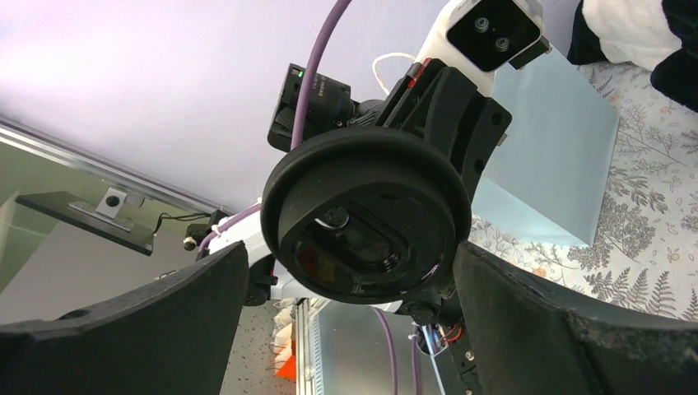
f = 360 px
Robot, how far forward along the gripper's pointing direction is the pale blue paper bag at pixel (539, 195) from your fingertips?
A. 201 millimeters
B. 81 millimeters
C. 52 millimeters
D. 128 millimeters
A. 201 millimeters
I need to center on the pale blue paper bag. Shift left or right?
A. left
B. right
B. right
